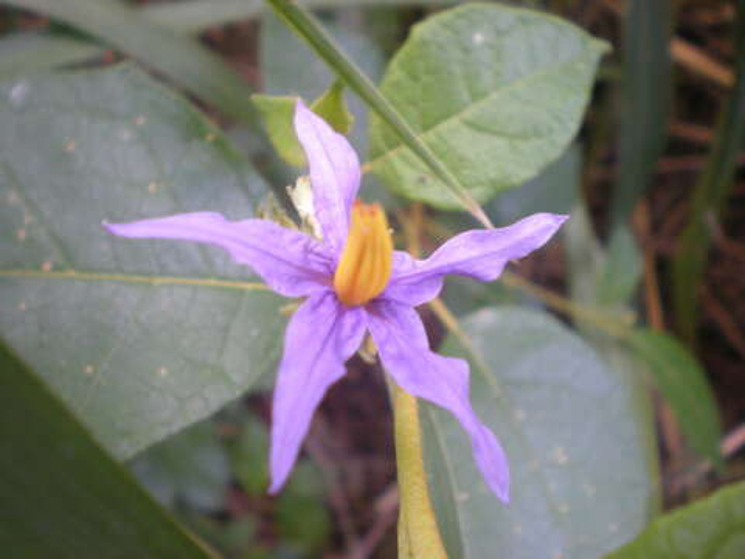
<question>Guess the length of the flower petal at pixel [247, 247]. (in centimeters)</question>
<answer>1.6</answer>
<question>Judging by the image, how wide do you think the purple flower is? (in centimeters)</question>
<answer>2.8</answer>
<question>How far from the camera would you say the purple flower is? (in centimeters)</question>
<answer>7.4</answer>
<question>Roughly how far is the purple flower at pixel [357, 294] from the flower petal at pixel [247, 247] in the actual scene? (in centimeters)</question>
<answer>0.9</answer>
